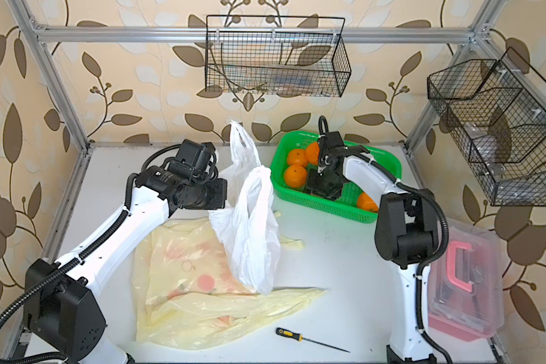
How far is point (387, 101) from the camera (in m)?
1.124
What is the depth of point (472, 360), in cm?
79.1
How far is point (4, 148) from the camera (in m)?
0.842
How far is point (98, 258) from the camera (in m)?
0.463
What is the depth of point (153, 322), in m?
0.809
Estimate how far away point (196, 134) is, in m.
1.231
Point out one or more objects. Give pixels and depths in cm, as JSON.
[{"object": "yellow black screwdriver", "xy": [283, 331], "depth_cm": 82.2}]
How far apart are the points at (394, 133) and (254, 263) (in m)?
0.826
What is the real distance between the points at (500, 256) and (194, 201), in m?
0.756
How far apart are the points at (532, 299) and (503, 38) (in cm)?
62.9
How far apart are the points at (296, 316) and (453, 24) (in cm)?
87.8
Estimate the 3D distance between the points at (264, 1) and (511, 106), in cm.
63.1
